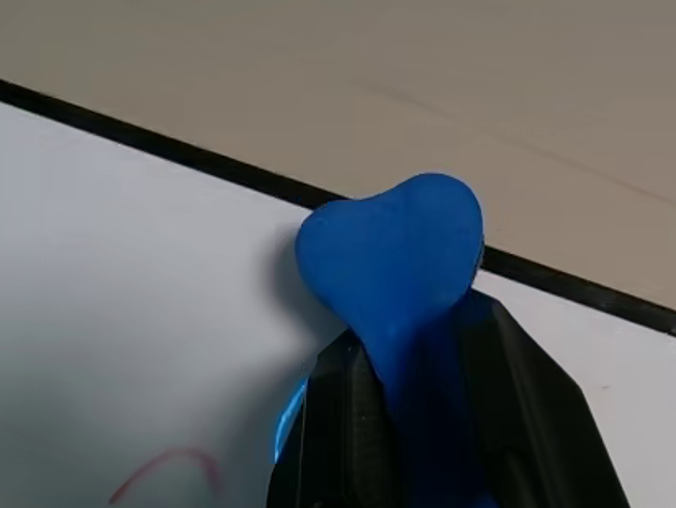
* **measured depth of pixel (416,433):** 12.0 cm
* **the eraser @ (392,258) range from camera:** 13.1 cm
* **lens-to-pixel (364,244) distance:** 13.3 cm
